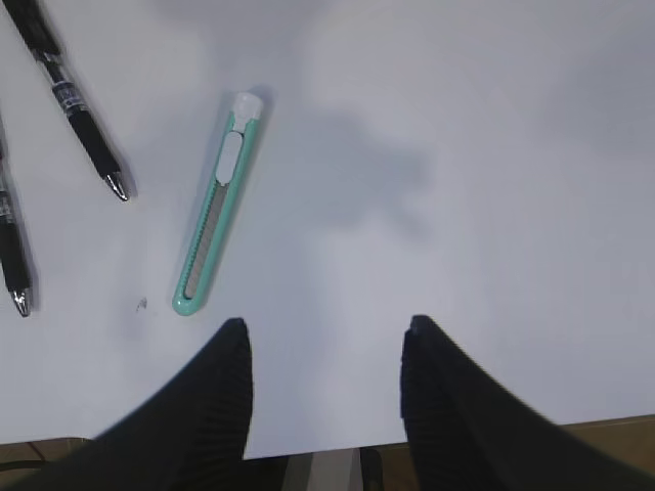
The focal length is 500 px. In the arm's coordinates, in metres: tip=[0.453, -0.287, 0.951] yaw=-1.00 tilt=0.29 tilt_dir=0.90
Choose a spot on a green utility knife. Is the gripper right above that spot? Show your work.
Green utility knife: at (206, 248)
Going straight down, the gripper lands at: (346, 228)
Offset right in the picture ≈ -0.077 m
Offset up in the picture ≈ -0.011 m
Picture right, in the arm's axes = (cos(yaw), sin(yaw)) = (cos(-1.00), sin(-1.00)) = (0.540, -0.841)
Picture up, in the arm's axes = (-sin(yaw), cos(yaw)) = (0.841, 0.540)
Move = offset right * picture right + offset up * picture up = -0.077 * (0.540, -0.841) + (-0.011) * (0.841, 0.540) = (-0.051, 0.059) m
Target = tip + move = (0.453, -0.287) + (-0.051, 0.059) = (0.402, -0.228) m
Distance to move = sqrt((-0.051)^2 + 0.059^2) = 0.078 m
Lined up (within 0.02 m)? 0.078 >= 0.02, so no
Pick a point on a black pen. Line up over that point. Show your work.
Black pen: at (28, 19)
Going straight down, the gripper lands at: (346, 228)
Offset right in the picture ≈ -0.176 m
Offset up in the picture ≈ 0.113 m
Picture right, in the arm's axes = (cos(yaw), sin(yaw)) = (cos(-1.00), sin(-1.00)) = (0.540, -0.841)
Picture up, in the arm's axes = (-sin(yaw), cos(yaw)) = (0.841, 0.540)
Move = offset right * picture right + offset up * picture up = -0.176 * (0.540, -0.841) + 0.113 * (0.841, 0.540) = (0.000, 0.209) m
Target = tip + move = (0.453, -0.287) + (0.000, 0.209) = (0.453, -0.078) m
Distance to move = sqrt(0.000^2 + 0.209^2) = 0.209 m
Lined up before the move (within 0.02 m)? 0.209 >= 0.02, so no
